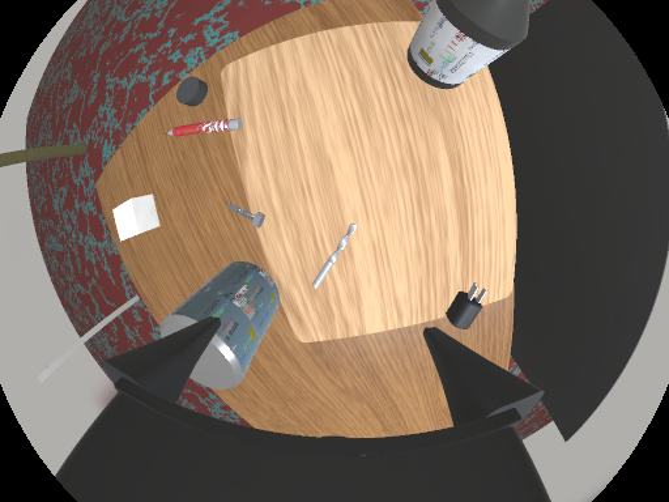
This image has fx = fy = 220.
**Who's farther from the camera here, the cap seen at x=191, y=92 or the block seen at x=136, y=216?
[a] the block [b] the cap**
[a]

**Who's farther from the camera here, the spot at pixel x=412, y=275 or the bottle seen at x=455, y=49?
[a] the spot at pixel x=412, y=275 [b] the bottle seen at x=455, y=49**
[a]

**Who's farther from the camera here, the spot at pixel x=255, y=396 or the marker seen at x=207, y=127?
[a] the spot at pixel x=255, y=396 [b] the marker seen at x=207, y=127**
[a]

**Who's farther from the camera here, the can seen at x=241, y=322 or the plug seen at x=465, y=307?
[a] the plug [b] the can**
[a]

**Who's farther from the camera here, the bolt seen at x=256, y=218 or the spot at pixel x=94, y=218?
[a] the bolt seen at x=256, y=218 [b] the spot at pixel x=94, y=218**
[b]

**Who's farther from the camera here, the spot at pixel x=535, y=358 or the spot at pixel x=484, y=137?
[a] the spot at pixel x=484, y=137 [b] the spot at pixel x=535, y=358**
[b]

